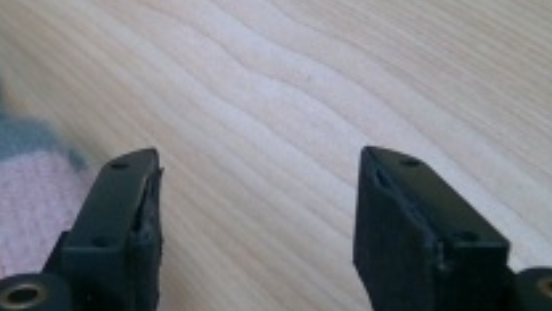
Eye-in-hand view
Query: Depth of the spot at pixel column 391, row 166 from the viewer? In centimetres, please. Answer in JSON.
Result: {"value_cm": 9.4}
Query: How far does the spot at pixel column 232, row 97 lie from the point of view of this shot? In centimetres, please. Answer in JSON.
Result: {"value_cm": 20.8}
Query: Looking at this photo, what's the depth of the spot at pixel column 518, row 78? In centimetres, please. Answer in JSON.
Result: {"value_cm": 20.8}
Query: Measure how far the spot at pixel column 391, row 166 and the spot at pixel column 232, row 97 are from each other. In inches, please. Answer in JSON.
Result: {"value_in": 4.8}
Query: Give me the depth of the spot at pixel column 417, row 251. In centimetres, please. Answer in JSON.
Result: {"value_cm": 7.8}
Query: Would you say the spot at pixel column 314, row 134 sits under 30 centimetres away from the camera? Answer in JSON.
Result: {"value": true}
